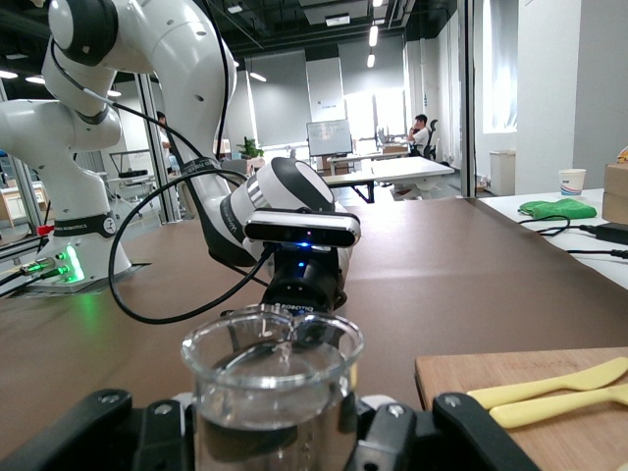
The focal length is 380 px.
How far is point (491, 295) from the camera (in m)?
0.580
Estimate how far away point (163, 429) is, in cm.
10.3
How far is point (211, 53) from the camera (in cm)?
48.0
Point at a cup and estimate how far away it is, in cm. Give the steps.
Location: (273, 372)
Edges: (194, 388), (354, 388)
Size in the image = 354 - 194 = 160 px
Physical size ≈ 4.9 cm
Depth = focal length · physical size / size in the image = 380 · 4.9 / 160 = 11.6 cm
